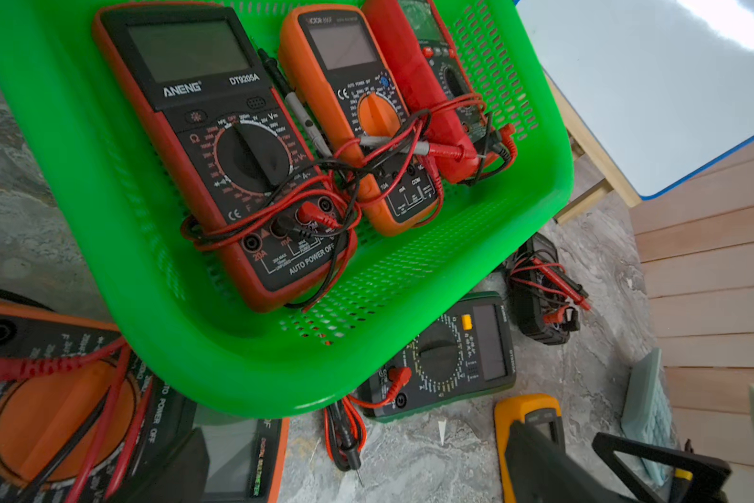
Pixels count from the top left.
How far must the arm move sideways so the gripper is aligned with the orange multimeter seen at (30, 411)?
left by 12 cm
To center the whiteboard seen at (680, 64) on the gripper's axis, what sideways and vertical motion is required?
right by 32 cm, then up by 10 cm
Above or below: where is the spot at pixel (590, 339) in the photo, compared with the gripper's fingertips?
above
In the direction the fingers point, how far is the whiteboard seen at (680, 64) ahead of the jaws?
about 30 cm
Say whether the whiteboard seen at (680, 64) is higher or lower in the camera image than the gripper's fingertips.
higher
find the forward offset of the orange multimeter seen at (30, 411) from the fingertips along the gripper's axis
about 2 cm
